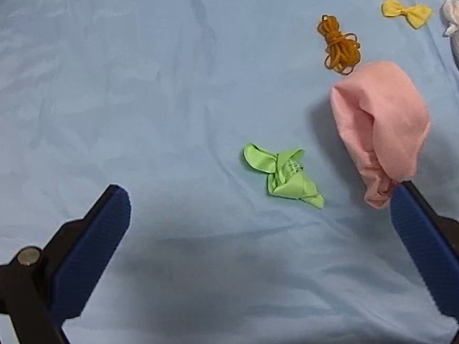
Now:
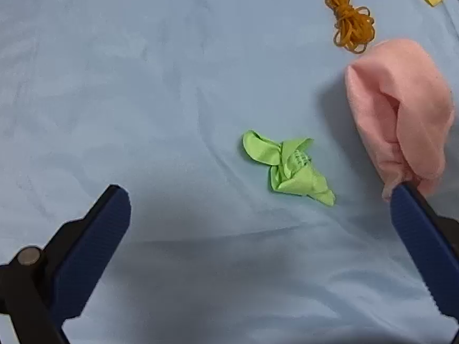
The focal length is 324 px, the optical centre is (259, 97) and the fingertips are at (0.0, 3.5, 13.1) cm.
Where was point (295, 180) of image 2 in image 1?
[288, 185]
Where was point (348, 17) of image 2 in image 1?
[337, 42]
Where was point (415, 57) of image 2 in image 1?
[391, 77]
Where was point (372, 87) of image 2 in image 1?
[353, 105]
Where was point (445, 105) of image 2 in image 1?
[420, 119]
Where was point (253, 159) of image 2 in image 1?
[253, 168]
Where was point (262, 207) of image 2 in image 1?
[260, 209]
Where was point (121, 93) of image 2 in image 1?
[137, 111]
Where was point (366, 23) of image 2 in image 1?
[352, 48]
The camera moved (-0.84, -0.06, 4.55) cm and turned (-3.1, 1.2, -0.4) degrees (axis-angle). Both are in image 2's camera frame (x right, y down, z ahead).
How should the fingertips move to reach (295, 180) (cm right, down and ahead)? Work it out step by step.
In image 1: (288, 185)
Lens distortion: small
Corrected for the turn = (288, 185) rotated by (3.1, -1.2, 0.4) degrees = (280, 166)
Disparity in x = 280 - 295 = -15 px
Pixels from centre = 280 - 259 = 21 px
Depth = (focal length * move right - pixels from centre * move ahead) / disparity = (324 * (-0.84) - 21 * 4.55) / (-15) = (-272.16 - 95.55) / (-15) = -367.71 / (-15) = 24.5 cm
Right of the camera: about 2.8 cm
Down from the camera: about 6.5 cm
From the fingertips = (right, down, depth) - fingertips = (2.8, 6.5, 24.5) - (0.0, 3.5, 13.1) = (2.8, 3.0, 11.4) cm
Between the fingers? no
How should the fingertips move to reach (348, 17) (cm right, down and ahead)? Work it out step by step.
In image 1: (337, 42)
Lens distortion: too large to triangulate
Depth: about 31.1 cm
Right of the camera: about 9.0 cm
Down from the camera: about -8.1 cm
From the fingertips = (right, down, depth) - fingertips = (9.0, -8.1, 31.1) - (0.0, 3.5, 13.1) = (9.0, -11.6, 18.0) cm
Between the fingers? no
